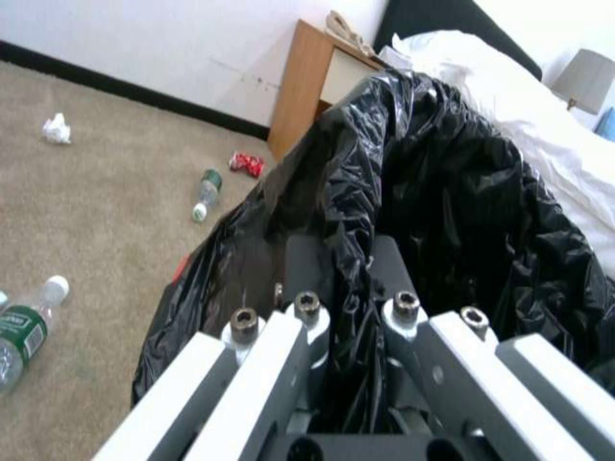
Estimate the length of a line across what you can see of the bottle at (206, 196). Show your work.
Real size ≈ 14.6 cm
Opposite edges: (198, 221), (215, 170)
Apparent size = √((215 - 198)² + (221 - 170)²) = 54 px
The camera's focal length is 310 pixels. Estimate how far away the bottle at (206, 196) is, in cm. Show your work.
Distance = focal length · real size / apparent size = 310 · 14.6 / 54 = 83.8 cm
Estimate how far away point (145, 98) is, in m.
1.213
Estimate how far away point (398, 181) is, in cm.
17.9
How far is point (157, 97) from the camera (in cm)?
123.2
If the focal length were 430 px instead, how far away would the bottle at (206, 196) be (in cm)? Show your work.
Distance = focal length · real size / apparent size = 430 · 14.6 / 54 = 116.3 cm
